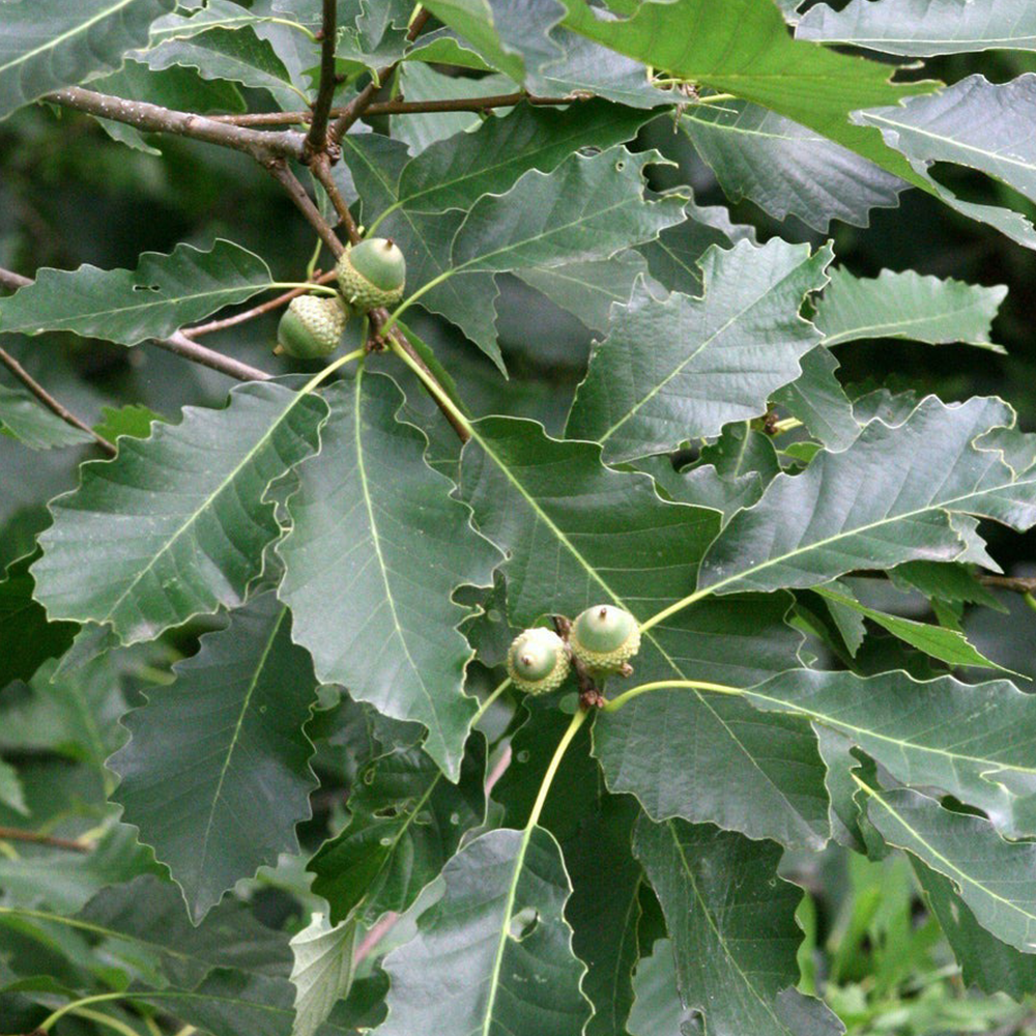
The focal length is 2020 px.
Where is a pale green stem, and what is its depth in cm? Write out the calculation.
Position in the image: (669, 686)
Edge pixels: (604, 707), (739, 687)
Size in the image = √((739 − 604)² + (707 − 687)²) = 136 px
True size ≈ 3.9 cm
Distance = focal length × true size / size in the image = 2020 × 3.9 / 136 = 57.9 cm
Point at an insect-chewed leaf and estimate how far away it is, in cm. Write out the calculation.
Position in the image: (384, 566)
Edge pixels: (347, 382), (453, 777)
Size in the image = √((453 − 347)² + (777 − 382)²) = 409 px
True size ≈ 11.5 cm
Distance = focal length × true size / size in the image = 2020 × 11.5 / 409 = 56.8 cm
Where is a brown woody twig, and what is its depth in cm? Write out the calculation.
Position in the image: (404, 107)
Edge pixels: (214, 119), (587, 94)
Size in the image = √((587 − 214)² + (119 − 94)²) = 374 px
True size ≈ 11.9 cm
Distance = focal length × true size / size in the image = 2020 × 11.9 / 374 = 64.3 cm
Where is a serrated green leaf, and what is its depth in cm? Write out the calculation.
Position in the image: (641, 570)
Edge pixels: (495, 418), (803, 843)
Size in the image = √((803 − 495)² + (843 − 418)²) = 525 px
True size ≈ 15.4 cm
Distance = focal length × true size / size in the image = 2020 × 15.4 / 525 = 59.3 cm
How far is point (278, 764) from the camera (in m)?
0.64
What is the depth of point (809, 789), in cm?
56.4
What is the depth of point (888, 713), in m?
0.58
